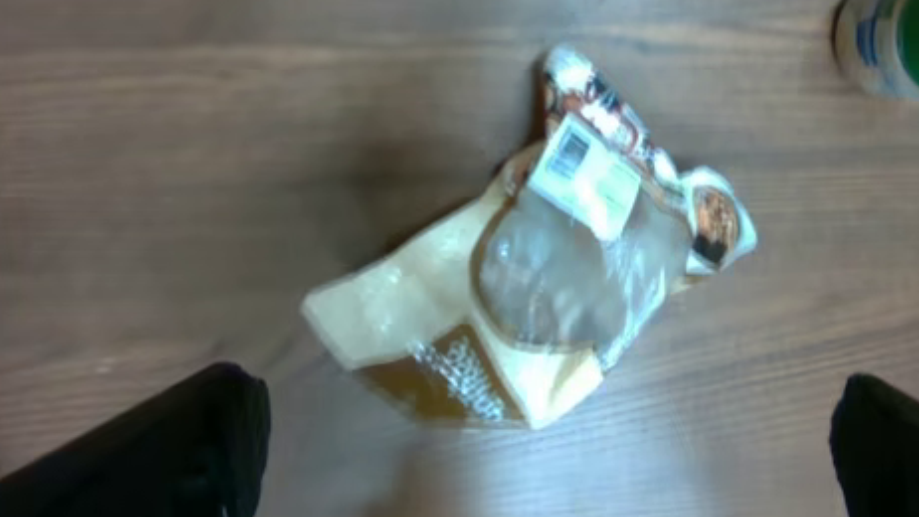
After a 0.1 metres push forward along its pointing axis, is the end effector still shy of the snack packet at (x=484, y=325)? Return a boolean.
True
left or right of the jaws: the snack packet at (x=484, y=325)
Hmm, left.
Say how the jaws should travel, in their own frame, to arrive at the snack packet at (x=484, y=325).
Move 0.029 metres left, 0.133 metres down and 0.181 metres forward.
